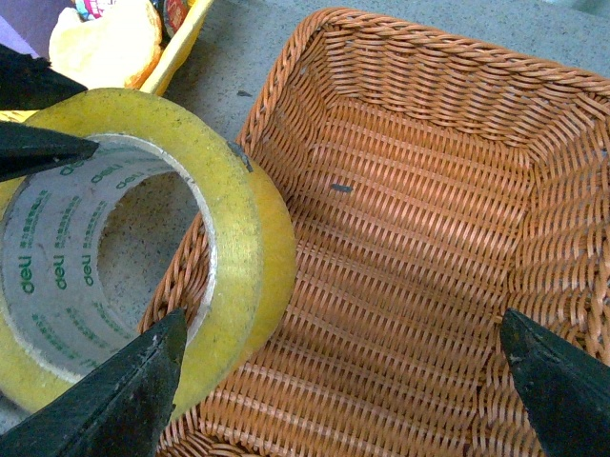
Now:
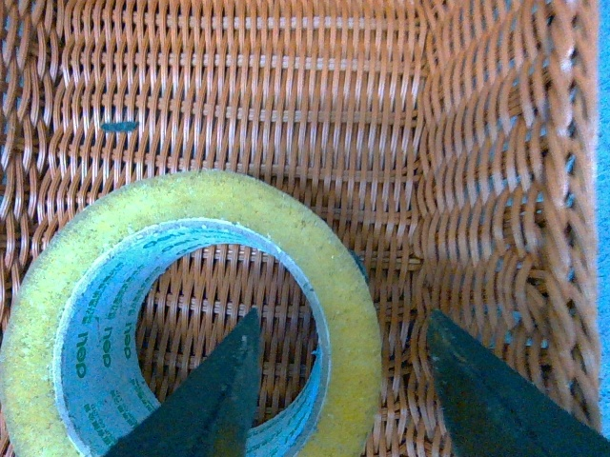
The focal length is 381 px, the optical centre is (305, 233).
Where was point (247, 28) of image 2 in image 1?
[427, 154]
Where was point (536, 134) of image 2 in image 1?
[593, 262]
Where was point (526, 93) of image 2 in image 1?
[591, 240]
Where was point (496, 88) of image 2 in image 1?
[573, 232]
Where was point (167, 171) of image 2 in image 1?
[361, 221]
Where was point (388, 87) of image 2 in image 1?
[504, 211]
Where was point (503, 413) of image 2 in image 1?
on the gripper
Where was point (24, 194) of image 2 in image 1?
hidden
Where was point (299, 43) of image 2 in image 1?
[456, 172]
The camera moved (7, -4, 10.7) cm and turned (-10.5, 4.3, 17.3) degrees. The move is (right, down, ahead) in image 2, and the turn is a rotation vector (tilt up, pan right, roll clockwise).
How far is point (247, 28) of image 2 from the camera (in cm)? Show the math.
In image 1: (427, 154)
Lens distortion: small
With the camera's turn undone = (427, 154) rotated by (10.5, -4.3, -17.3) degrees = (362, 50)
Shift in x = 362 - 247 = 115 px
Pixels from centre = 362 - 305 = 57 px
Depth = (focal length × move right - pixels from centre × move ahead) / shift = (381 × 7 - 57 × 10.7) / 115 = (2667 - 609.9) / 115 = 2057.1 / 115 = 17.9 cm
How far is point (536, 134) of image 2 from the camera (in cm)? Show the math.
In image 1: (593, 262)
Lens distortion: small
With the camera's turn undone = (593, 262) rotated by (10.5, -4.3, -17.3) degrees = (542, 113)
Shift in y = 113 - 134 = -21 px
Pixels from centre = 113 - 233 = -120 px
Depth = (focal length × move down - pixels from centre × move ahead) / shift = (381 × (-4) - (-120) × 10.7) / (-21) = (-1524 - (-1284)) / (-21) = -240 / (-21) = 11.4 cm
